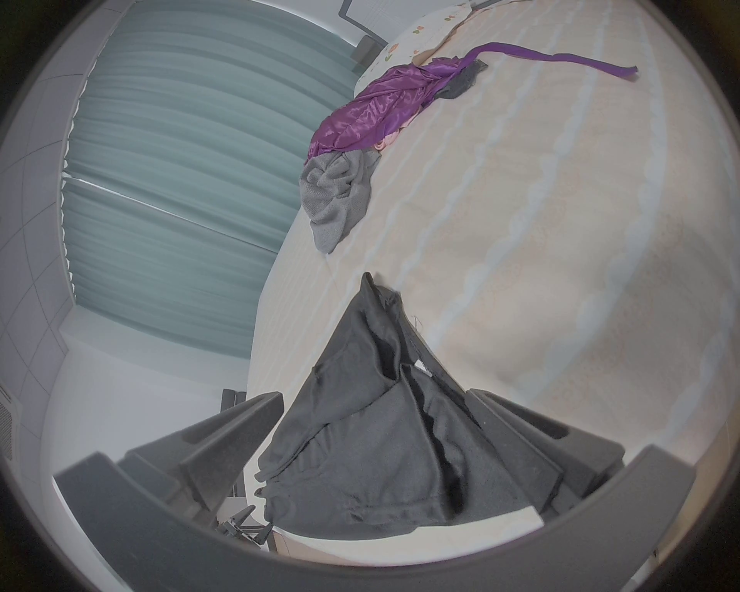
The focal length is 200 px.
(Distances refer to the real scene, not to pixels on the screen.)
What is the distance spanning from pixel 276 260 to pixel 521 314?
136.4cm

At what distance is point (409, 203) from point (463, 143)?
0.326 ft

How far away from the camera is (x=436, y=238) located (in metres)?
0.18

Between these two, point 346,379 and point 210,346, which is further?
point 210,346

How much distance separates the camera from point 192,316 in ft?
5.54

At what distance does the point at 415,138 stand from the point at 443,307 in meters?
0.29

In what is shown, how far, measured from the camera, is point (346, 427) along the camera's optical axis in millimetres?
198

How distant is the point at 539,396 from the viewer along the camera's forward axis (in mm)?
82

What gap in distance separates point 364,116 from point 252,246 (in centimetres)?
155.7

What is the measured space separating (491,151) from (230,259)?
1928mm

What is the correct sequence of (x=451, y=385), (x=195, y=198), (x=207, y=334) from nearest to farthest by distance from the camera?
(x=451, y=385)
(x=195, y=198)
(x=207, y=334)

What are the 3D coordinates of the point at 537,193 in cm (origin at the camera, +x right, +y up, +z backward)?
(12.3, 7.5, -10.9)

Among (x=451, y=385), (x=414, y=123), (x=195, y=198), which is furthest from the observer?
(x=195, y=198)

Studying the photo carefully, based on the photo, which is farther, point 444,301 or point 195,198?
point 195,198

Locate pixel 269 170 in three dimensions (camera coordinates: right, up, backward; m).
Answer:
(-0.721, 0.896, -1.207)

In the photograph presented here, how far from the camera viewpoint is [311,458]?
235 millimetres

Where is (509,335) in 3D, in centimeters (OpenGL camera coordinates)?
(8.7, -2.5, -10.8)

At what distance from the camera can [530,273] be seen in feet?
0.35

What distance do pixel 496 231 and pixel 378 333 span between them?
0.14 meters

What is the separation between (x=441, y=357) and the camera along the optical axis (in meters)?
0.14

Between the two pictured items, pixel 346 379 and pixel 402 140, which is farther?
pixel 402 140

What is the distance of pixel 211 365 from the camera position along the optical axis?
1.95m

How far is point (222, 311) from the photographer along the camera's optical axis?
1819 millimetres
